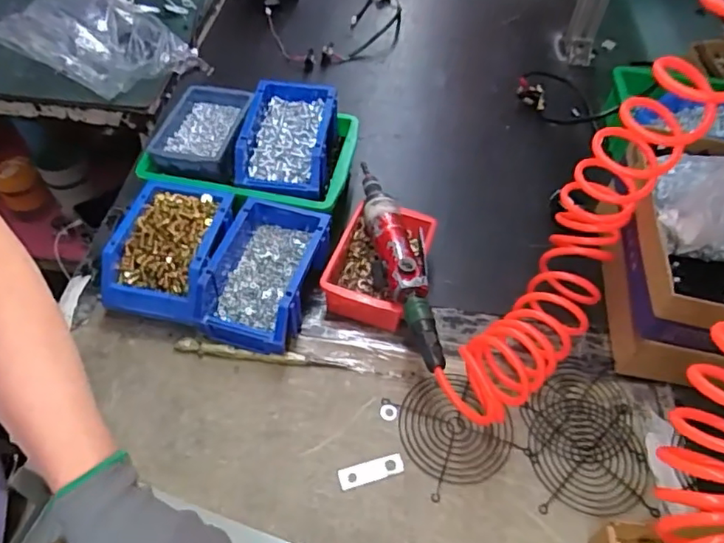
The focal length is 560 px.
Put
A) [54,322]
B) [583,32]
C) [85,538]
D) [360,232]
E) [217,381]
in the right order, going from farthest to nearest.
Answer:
[583,32]
[360,232]
[217,381]
[54,322]
[85,538]

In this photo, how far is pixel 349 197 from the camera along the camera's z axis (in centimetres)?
79.4

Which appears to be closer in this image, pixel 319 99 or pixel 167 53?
pixel 319 99

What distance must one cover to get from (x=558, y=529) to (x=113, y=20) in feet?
2.771

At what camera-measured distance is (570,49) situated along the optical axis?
0.968 m

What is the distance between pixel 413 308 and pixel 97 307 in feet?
1.173

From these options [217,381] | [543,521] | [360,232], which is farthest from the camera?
[360,232]

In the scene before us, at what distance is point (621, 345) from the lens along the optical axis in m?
0.608

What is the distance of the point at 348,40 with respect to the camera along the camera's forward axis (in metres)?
0.977

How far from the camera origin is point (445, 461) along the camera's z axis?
540mm

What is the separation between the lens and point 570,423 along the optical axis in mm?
569

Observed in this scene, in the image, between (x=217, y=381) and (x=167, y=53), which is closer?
(x=217, y=381)

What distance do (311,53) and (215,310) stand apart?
51.6 cm

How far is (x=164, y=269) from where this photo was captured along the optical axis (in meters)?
0.601

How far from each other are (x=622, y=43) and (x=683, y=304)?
70.9 centimetres

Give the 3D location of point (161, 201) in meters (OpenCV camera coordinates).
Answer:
(-0.226, -0.080, 0.633)

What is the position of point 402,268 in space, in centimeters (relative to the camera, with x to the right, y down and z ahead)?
(4.1, -0.3, 57.0)

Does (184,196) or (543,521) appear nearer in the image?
(543,521)

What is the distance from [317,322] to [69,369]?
307 mm

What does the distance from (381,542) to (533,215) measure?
1.473ft

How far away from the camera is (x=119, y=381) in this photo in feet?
1.885

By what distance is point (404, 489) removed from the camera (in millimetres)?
524

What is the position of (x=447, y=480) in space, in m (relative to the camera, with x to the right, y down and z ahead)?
(0.081, 0.198, 0.529)
